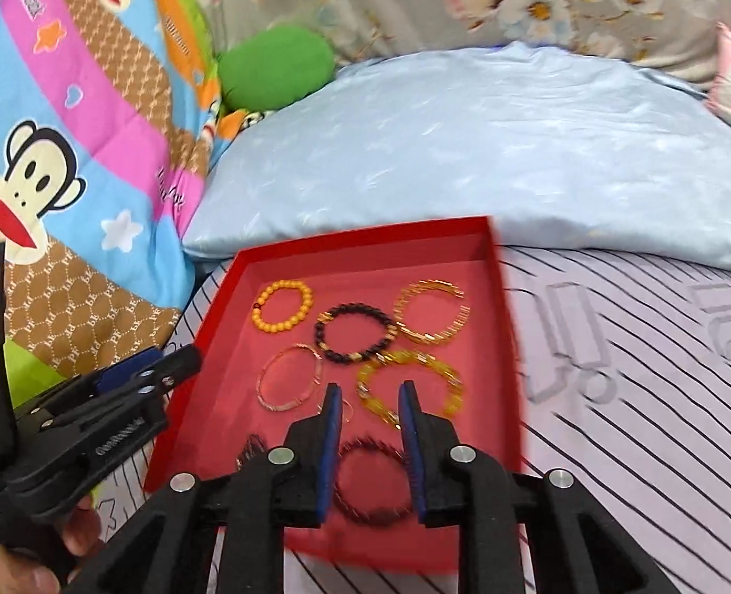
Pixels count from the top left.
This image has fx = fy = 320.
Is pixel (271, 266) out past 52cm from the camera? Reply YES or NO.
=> NO
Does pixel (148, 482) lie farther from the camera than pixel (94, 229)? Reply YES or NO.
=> NO
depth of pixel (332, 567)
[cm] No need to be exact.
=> 15cm
